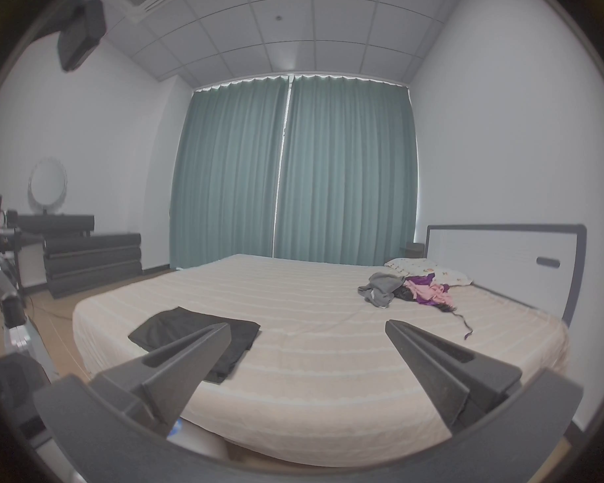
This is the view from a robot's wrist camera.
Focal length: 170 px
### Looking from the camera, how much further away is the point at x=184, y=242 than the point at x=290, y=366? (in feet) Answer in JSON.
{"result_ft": 5.9}

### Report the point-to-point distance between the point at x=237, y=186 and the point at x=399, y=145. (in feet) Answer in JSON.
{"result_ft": 6.8}

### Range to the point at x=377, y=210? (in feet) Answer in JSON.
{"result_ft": 6.1}

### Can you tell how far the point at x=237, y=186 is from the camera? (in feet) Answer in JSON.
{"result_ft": 6.5}

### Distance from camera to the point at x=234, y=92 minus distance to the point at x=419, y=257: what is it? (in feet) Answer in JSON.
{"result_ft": 0.8}

